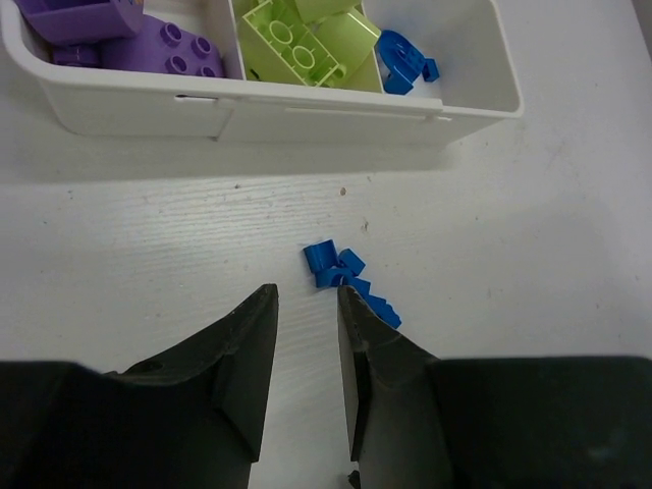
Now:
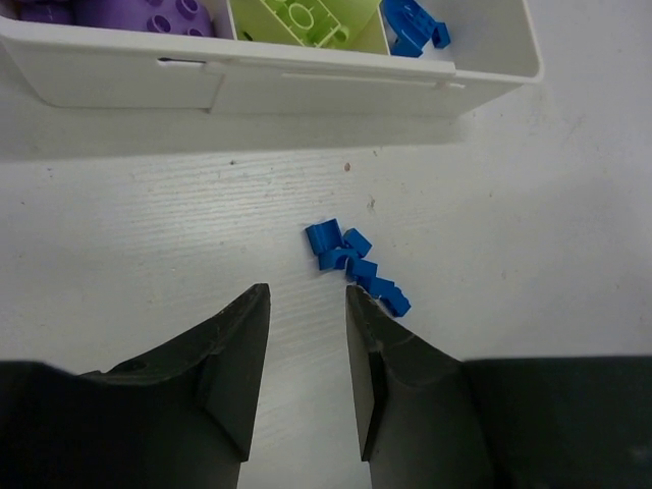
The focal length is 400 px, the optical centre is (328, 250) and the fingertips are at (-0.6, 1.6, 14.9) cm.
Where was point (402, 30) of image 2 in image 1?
[395, 66]
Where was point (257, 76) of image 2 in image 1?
[262, 111]
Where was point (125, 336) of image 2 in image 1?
[136, 347]
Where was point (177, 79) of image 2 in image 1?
[191, 112]
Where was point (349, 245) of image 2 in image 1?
[343, 264]
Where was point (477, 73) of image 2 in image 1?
[462, 109]
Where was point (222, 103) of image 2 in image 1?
[229, 132]
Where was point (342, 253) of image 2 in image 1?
[338, 271]
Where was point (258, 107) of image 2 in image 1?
[261, 136]
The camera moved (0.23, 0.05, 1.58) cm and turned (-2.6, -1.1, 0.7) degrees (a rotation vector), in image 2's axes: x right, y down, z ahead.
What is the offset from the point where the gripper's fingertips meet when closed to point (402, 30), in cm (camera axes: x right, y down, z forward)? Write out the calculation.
In image 1: (395, 66)
Lens distortion: small, but the shift is too small to rely on once the turn is undone
Depth ≈ 26.0 cm
Right of the camera ≈ 4.9 cm
Down from the camera ≈ -14.5 cm
Offset = (right, down, depth) − fingertips = (4.9, -14.5, 26.0) − (-0.6, 1.6, 14.9) = (5.5, -16.1, 11.1) cm
Is that point where the fingertips would close? no
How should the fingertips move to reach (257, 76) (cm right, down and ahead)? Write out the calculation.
In image 1: (262, 111)
Lens distortion: small
Without the rotation = (262, 111) rotated by (2.6, 1.1, -0.7) degrees = (267, 92)
Disparity in y = 92 − 76 = 16 px
Pixels from centre = 92 − 250 = -158 px
Depth = (focal length × move down − pixels from centre × move ahead) ÷ disparity = (400 × 0.05 − (-158) × 1.58) ÷ 16 = (20 − (-249.64)) ÷ 16 = 269.64 ÷ 16 = 16.9 cm
Right of the camera = (x − centre x) × depth ÷ focal length = (257 − 328) × 16.9 ÷ 400 = -3.0 cm
Down from the camera = (y − centre y) × depth ÷ focal length = (76 − 250) × 16.9 ÷ 400 = -7.4 cm
Offset = (right, down, depth) − fingertips = (-3.0, -7.4, 16.9) − (-0.6, 1.6, 14.9) = (-2.4, -9.0, 2.0) cm
Is that point where the fingertips would close? no
